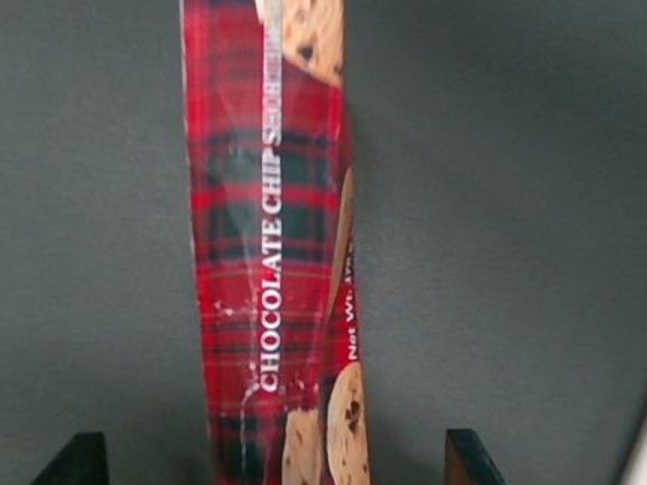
### From the camera's point of view, is the surface at [158, 210] more than 8.8 centimeters away? Return a boolean.
True

### Let me know the depth of the surface at [8, 33].
22 centimeters

### Tell me the distance from the viewpoint to the box near [273, 241].
14 centimeters

### how much behind the surface at [313, 175] is the surface at [56, 89]
8 centimeters

